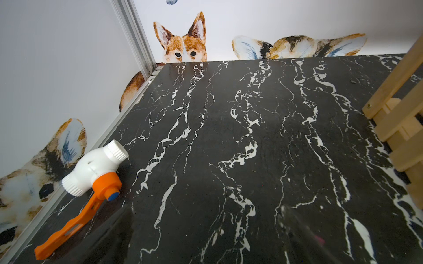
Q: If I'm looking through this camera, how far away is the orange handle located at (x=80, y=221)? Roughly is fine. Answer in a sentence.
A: The photo places the orange handle located at (x=80, y=221) at a depth of 16 cm.
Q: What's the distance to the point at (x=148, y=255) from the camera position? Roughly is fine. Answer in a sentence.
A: The point at (x=148, y=255) appears at a camera distance of 14 cm.
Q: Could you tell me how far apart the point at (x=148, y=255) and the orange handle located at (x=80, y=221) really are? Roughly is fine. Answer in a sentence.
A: The Euclidean distance from the point at (x=148, y=255) to the orange handle located at (x=80, y=221) measures 8 cm.
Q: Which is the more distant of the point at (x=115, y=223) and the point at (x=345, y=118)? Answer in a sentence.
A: Given the point at (x=115, y=223) and the point at (x=345, y=118), the farther one from the lens is the point at (x=345, y=118).
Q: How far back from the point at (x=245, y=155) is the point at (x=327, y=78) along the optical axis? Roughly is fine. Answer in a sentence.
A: The distance from the camera to the point at (x=327, y=78) minus the distance to the point at (x=245, y=155) comes out to 8 cm.
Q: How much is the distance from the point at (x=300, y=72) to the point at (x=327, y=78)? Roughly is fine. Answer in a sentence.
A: The segment joining the point at (x=300, y=72) and the point at (x=327, y=78) has a length of 5 cm.
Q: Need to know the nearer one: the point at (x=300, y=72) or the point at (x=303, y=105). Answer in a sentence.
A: Between the point at (x=300, y=72) and the point at (x=303, y=105), the one closer to the camera is the point at (x=303, y=105).
